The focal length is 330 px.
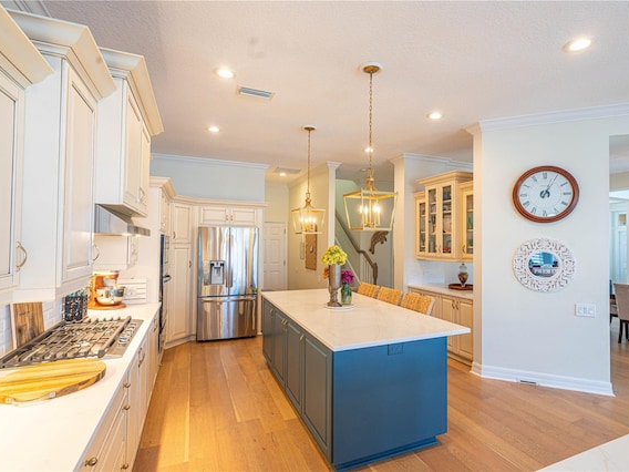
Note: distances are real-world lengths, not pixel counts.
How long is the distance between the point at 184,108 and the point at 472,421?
3.88 metres

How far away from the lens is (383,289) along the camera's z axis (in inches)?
146

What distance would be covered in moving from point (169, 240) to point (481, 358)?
162 inches

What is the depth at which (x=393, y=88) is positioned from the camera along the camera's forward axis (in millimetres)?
2779

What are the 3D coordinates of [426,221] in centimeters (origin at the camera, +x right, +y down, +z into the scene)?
(163, -22, 469)

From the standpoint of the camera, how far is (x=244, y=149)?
4.73 meters

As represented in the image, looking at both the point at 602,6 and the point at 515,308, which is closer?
the point at 602,6

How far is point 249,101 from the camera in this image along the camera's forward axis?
3.14 metres

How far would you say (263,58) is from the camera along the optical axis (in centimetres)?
238

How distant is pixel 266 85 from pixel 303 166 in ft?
9.90

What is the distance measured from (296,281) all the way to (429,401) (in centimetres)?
491

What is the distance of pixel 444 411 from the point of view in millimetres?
2349

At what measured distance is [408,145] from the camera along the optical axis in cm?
444

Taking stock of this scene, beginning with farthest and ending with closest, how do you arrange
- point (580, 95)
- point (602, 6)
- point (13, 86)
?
1. point (580, 95)
2. point (602, 6)
3. point (13, 86)

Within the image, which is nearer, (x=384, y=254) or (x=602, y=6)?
(x=602, y=6)

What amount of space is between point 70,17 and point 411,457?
3.53 meters

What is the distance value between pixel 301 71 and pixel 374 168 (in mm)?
3493

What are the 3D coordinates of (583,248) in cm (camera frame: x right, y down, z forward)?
(268, 13, 317)

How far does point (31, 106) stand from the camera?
4.23ft

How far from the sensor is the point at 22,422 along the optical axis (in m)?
1.19

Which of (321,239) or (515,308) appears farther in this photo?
(321,239)

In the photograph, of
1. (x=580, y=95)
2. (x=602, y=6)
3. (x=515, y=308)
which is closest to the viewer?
(x=602, y=6)

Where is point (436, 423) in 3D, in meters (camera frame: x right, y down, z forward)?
(0.88, 1.35, 2.32)
